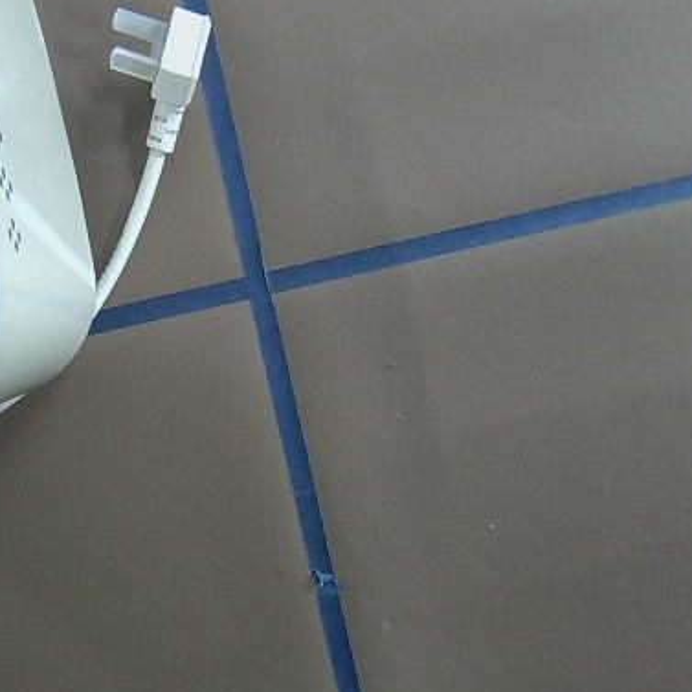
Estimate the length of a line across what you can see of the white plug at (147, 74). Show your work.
True size ~ 3.5 cm
Edges: (111, 65), (195, 86)
Size in the image = sqrt((195 - 111)**2 + (86 - 65)**2) = 87 px
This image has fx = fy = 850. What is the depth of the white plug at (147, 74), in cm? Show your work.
Depth = focal length * true size / size in the image = 850 * 3.5 / 87 = 34.2 cm
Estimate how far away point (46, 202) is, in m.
0.28
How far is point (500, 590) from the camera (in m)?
0.38
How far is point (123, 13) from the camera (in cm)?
33.4
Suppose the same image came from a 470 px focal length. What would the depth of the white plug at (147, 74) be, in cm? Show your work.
Depth = focal length * true size / size in the image = 470 * 3.5 / 87 = 18.9 cm
